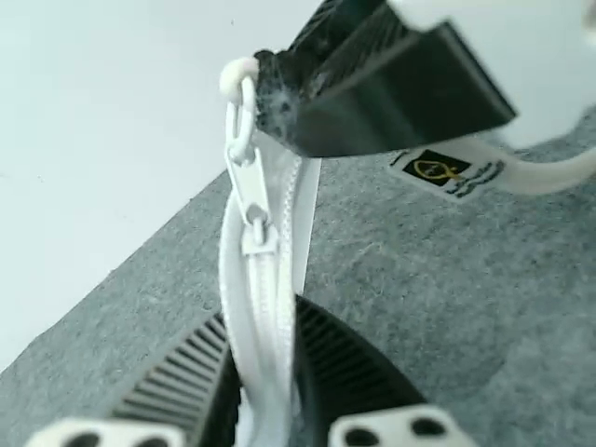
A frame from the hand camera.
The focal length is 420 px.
**Estimate the distance between the camera and pixel x=566, y=416. Answer in a sentence.**
Pixel x=566, y=416 sits about 8.1 in away.

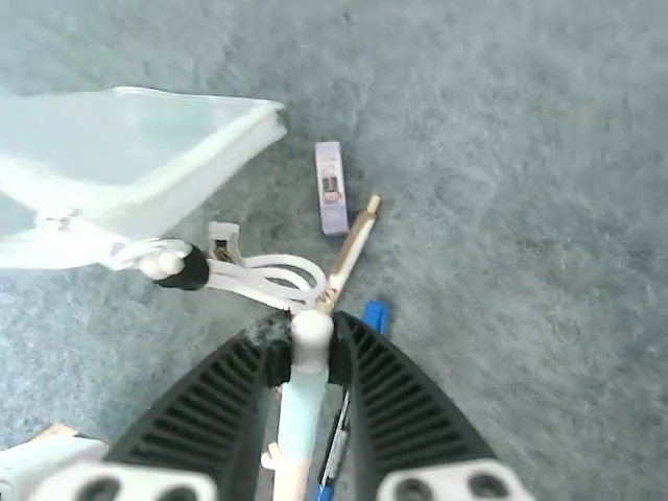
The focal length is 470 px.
**Estimate the distance between the camera and the pencil at pixel x=351, y=248. Answer in a sentence.**
The pencil at pixel x=351, y=248 sits about 12.5 in away.

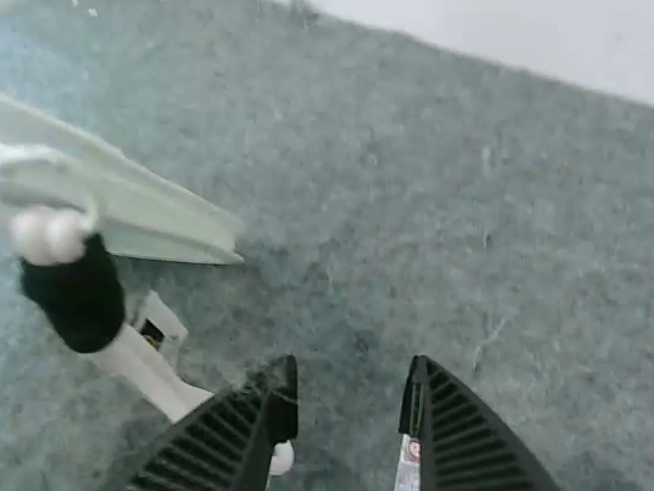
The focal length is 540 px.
**Estimate the distance between the camera and the tag at pixel x=168, y=325. Answer in a sentence.**
The tag at pixel x=168, y=325 sits about 11.2 in away.

